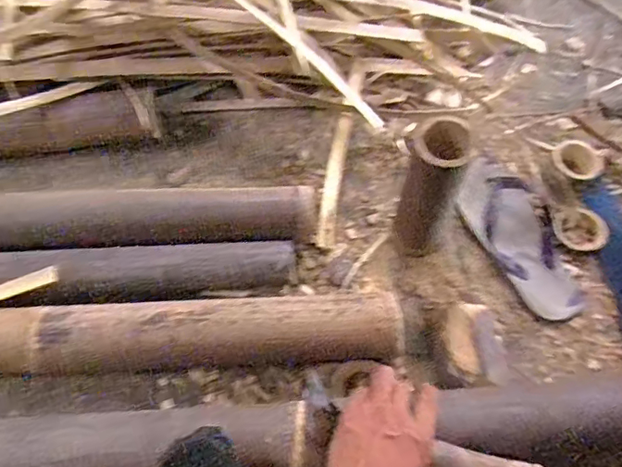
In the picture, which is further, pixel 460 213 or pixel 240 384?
pixel 460 213

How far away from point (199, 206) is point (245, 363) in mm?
227

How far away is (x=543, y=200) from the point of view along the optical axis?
28.42 inches

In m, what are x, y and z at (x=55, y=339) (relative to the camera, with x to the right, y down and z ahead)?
(-0.296, 0.123, 0.602)

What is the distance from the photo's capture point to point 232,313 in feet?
2.003

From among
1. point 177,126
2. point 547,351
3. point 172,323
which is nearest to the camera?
point 172,323

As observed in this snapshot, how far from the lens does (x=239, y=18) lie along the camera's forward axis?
75.5 centimetres

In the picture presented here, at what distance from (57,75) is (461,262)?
2.046 feet

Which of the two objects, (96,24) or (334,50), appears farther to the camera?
(334,50)

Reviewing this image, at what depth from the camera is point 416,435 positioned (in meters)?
0.476

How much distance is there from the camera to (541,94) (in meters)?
0.831

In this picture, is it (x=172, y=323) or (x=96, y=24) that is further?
(x=96, y=24)

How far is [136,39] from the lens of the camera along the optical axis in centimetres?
75.4

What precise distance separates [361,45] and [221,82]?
0.713 ft

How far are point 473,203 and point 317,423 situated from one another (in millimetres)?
379

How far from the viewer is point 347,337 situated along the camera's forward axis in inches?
24.46

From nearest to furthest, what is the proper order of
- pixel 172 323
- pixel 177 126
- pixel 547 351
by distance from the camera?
pixel 172 323 → pixel 547 351 → pixel 177 126

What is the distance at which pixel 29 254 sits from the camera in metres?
0.682

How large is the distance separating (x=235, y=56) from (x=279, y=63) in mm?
66

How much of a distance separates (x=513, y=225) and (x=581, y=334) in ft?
0.540

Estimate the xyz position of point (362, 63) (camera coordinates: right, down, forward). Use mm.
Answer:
(78, -257, 789)

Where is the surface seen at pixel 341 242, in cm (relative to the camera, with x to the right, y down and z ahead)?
(4.2, 1.2, 73.6)

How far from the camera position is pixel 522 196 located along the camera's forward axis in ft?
2.372
